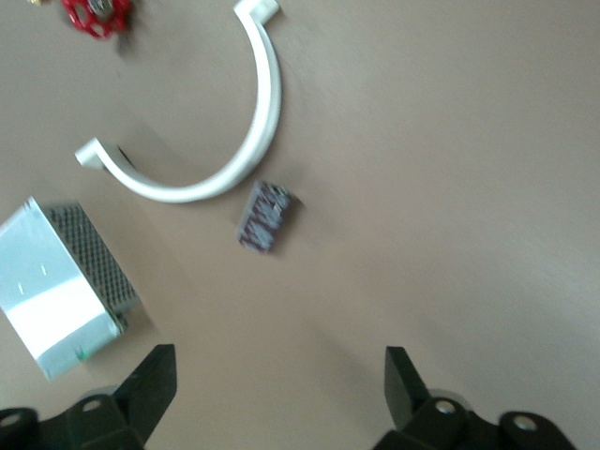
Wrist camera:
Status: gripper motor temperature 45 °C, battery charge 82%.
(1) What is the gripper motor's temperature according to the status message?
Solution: The status message gives the gripper motor temperature as 45 °C.
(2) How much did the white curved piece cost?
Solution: Can't tell from the photo.
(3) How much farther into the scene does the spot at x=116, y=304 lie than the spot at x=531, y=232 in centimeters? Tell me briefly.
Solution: Something like 5.9 cm.
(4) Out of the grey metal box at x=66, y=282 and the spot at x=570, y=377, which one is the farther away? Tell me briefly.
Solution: Looks like the grey metal box at x=66, y=282.
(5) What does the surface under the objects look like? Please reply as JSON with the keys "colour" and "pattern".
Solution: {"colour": "beige-brown", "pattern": "plain"}
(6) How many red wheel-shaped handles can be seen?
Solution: Just one.
